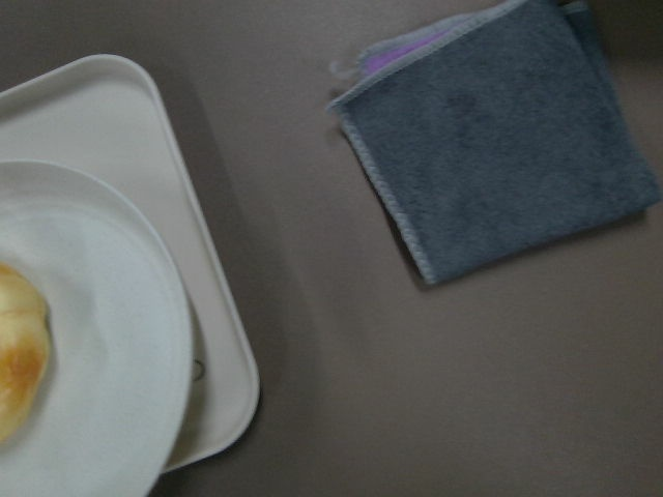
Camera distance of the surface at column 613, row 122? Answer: roughly 0.237 m
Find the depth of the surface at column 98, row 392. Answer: roughly 0.252 m
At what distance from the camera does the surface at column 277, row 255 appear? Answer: roughly 0.254 m
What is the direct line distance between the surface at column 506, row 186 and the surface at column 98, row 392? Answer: roughly 0.236 m
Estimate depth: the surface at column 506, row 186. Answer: roughly 0.238 m
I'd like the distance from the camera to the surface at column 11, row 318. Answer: roughly 0.243 m
